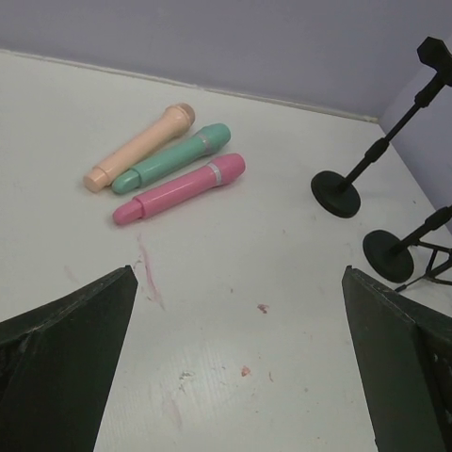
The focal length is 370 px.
Query: Judging by the image, how wide do you think the pink microphone at <225, 169> is?
Result: ~1.3 inches.
Query: Say which is more distant from the camera: the stand at <333, 190> or the pink microphone at <225, 169>.
Result: The stand.
